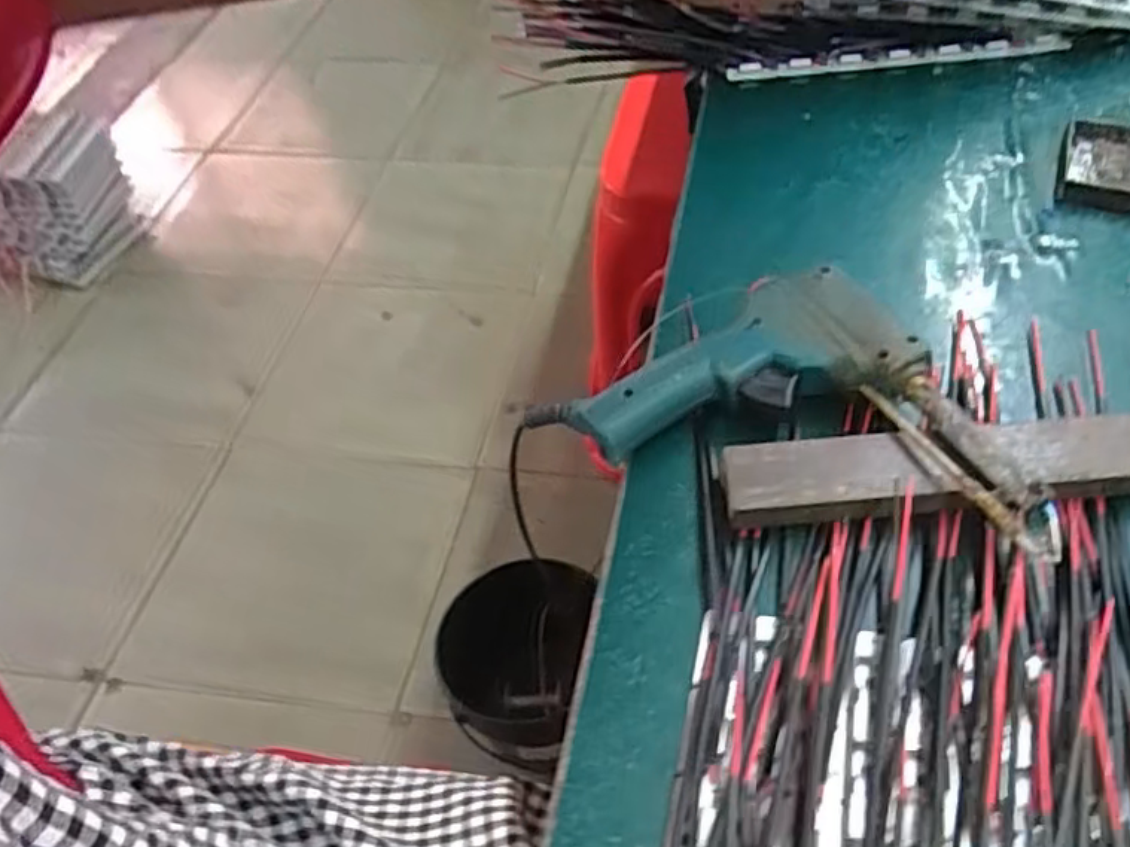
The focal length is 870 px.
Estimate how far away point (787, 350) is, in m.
0.386
